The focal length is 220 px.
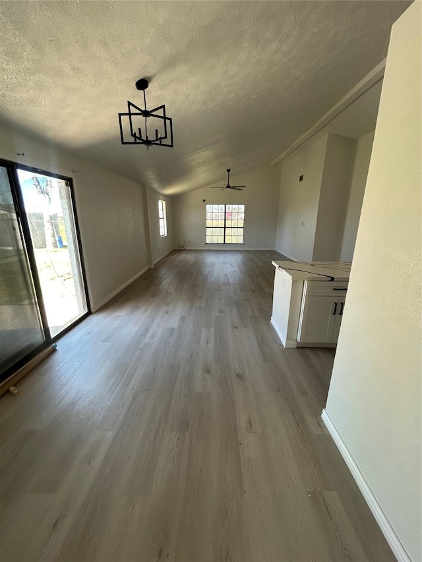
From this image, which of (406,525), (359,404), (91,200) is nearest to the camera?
(406,525)

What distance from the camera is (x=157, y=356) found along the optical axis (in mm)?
2369

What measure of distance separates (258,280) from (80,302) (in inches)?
145

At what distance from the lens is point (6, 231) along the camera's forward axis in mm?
2000

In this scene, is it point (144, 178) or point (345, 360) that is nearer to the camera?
point (345, 360)

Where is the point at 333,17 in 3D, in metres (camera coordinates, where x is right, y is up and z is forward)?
(0.97, 2.10, 1.75)

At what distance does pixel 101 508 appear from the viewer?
112cm

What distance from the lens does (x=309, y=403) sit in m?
1.77

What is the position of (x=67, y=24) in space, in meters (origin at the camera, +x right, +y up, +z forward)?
(-0.80, 1.43, 1.23)

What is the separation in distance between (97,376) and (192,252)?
7.26 metres

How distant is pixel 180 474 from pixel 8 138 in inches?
117

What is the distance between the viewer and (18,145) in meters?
2.08

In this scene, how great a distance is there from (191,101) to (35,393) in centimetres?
322

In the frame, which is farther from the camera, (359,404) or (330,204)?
(330,204)

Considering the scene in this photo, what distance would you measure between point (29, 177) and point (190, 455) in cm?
292

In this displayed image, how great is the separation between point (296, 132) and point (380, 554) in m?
6.06

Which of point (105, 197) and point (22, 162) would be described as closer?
point (22, 162)

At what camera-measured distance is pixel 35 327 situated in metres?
2.37

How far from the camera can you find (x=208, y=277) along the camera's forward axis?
217 inches

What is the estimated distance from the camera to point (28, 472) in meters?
1.28

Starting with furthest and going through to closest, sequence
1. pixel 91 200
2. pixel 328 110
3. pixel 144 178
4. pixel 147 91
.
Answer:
1. pixel 144 178
2. pixel 328 110
3. pixel 91 200
4. pixel 147 91

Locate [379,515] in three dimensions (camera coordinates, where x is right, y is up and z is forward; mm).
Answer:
(800, -1115, 1044)

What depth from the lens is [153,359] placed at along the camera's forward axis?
2.32m
